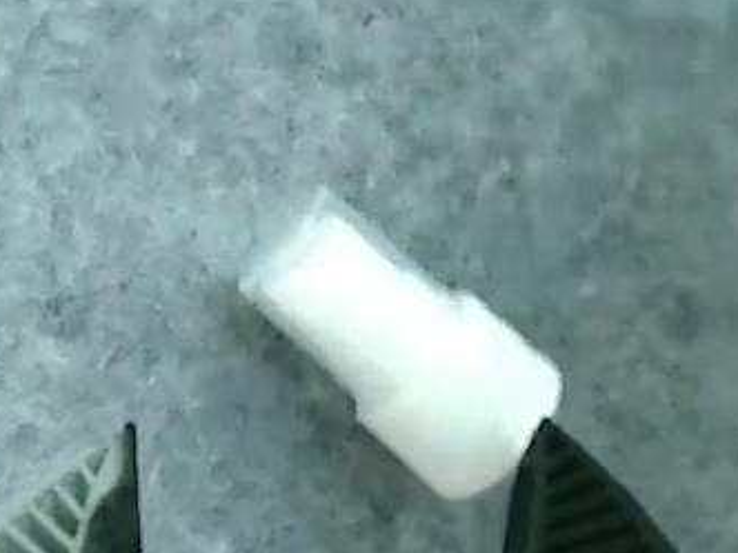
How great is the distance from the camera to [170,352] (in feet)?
0.493

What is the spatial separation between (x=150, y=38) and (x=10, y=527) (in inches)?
2.77

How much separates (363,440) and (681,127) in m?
0.066

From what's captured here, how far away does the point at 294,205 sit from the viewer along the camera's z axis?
14.8cm

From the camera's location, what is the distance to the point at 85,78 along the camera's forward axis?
0.458 ft

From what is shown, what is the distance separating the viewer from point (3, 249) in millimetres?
143

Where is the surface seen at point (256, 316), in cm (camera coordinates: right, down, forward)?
(-1.7, 0.6, 15.1)

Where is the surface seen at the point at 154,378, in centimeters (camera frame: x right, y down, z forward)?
(-3.3, 1.6, 15.1)

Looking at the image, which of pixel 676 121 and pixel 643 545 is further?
pixel 676 121

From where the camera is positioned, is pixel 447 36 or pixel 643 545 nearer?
pixel 643 545

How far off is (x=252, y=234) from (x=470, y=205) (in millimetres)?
33

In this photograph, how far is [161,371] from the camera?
0.151m

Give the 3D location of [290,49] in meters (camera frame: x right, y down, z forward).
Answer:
(-0.011, -0.032, 0.143)

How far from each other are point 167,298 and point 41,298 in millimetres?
19

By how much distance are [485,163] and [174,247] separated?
0.047 meters

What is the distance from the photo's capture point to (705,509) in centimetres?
17.1

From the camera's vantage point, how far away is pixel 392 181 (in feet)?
0.492

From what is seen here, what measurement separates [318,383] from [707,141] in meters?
0.067

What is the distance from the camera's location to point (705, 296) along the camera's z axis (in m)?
0.162

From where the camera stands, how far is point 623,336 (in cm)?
16.1
